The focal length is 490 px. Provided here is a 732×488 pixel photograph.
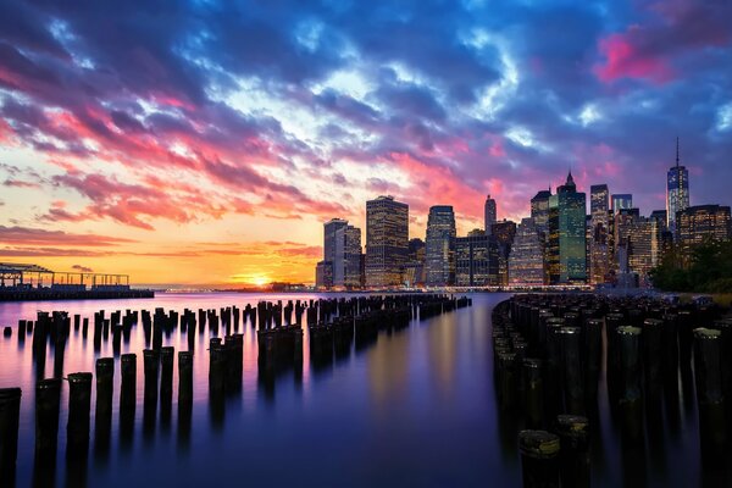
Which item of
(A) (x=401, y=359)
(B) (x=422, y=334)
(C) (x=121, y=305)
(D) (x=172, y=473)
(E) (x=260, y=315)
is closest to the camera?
(D) (x=172, y=473)

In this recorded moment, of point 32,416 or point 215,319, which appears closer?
point 32,416

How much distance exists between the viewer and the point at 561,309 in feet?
80.6

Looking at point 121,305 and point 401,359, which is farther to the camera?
point 121,305

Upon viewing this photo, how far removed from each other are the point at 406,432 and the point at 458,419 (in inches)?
69.3

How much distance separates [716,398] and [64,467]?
1131cm

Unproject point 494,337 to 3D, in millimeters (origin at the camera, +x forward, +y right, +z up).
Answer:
(15656, 4142, -3003)

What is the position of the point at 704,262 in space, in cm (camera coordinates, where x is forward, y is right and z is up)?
(6588, 4584, -256)

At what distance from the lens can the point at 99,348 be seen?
966 inches

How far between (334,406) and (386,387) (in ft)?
9.83

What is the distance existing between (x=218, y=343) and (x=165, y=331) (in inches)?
853

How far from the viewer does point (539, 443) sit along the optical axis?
203 inches

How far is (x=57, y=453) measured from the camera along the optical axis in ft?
29.6

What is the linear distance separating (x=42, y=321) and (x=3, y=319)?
29.8 m

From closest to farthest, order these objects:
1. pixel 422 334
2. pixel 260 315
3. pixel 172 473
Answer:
1. pixel 172 473
2. pixel 422 334
3. pixel 260 315

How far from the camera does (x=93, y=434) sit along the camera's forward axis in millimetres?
10086

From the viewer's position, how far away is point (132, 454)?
9.30 metres

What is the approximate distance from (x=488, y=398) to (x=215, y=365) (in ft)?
25.7

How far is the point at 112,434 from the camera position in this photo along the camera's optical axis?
10211 mm

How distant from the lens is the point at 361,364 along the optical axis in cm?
2009

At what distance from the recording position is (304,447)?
396 inches

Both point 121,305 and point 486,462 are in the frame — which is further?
point 121,305

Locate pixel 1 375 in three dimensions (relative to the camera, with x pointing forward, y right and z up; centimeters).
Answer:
(1797, -1345, -484)
